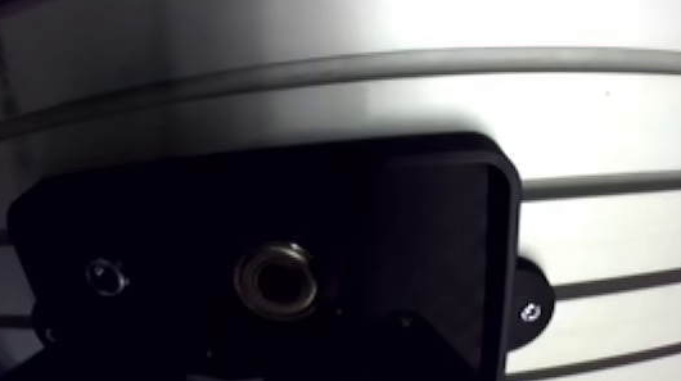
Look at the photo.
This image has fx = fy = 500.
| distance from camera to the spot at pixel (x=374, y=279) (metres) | 0.18 |
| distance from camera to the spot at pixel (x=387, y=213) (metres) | 0.17 |
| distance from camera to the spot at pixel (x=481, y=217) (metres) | 0.18 |
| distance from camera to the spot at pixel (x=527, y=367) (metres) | 0.21 |
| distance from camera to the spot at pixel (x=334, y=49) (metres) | 0.16 |
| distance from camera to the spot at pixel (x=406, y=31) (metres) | 0.16 |
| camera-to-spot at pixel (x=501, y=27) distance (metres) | 0.15 |
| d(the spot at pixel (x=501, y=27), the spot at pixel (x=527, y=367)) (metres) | 0.16 |
